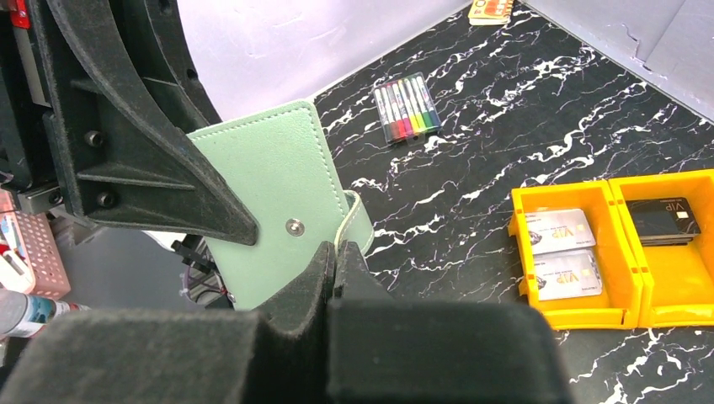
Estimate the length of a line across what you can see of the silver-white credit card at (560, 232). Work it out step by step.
Physical size ≈ 5.9 cm
Endpoints: (557, 210), (563, 250)
Size in pixels = √((563 − 557)² + (250 − 210)²) = 40 px
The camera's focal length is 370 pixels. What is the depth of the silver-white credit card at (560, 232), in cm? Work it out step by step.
Depth = focal length × physical size ÷ size in pixels = 370 × 5.9 ÷ 40 = 54.6 cm
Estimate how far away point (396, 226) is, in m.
0.599
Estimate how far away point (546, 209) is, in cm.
53.0
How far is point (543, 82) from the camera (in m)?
0.659
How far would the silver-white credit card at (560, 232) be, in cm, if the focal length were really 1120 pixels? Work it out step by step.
Depth = focal length × physical size ÷ size in pixels = 1120 × 5.9 ÷ 40 = 165.2 cm
